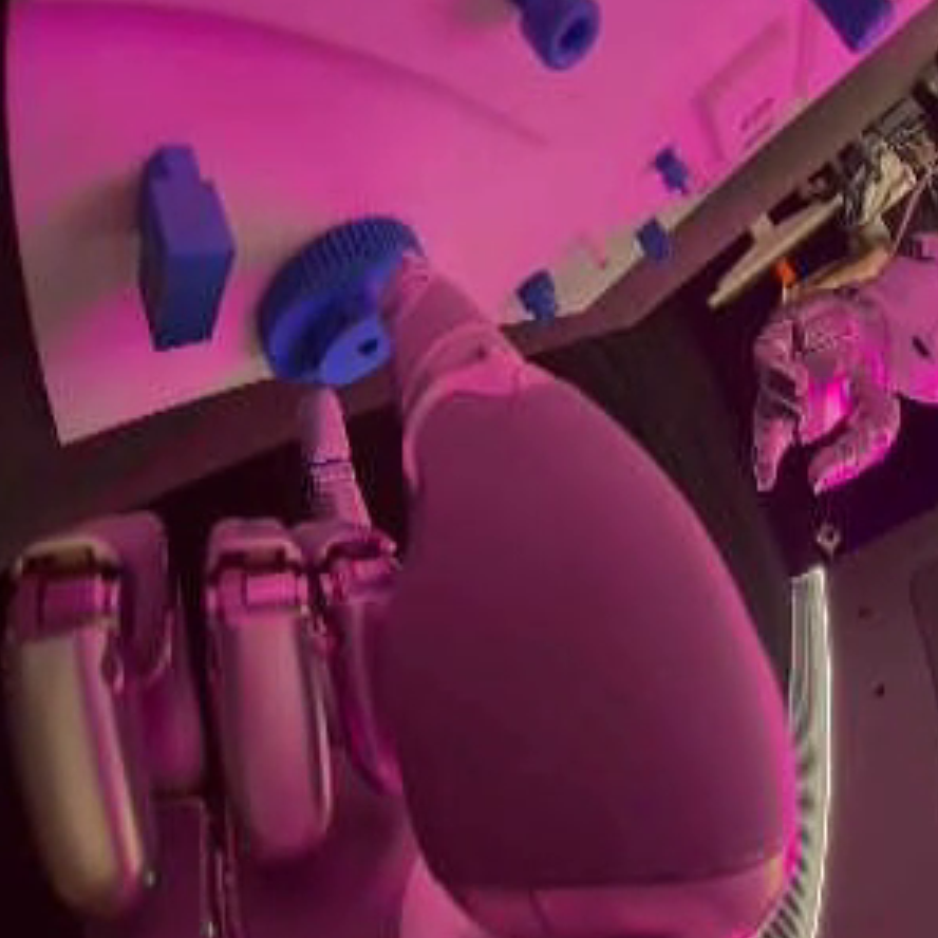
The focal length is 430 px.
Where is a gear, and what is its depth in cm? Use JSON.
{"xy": [340, 302], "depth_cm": 11.5}
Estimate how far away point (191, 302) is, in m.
0.064
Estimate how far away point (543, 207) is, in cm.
16.7
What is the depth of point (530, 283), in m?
0.227
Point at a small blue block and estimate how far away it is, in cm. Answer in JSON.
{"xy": [185, 245], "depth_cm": 5.7}
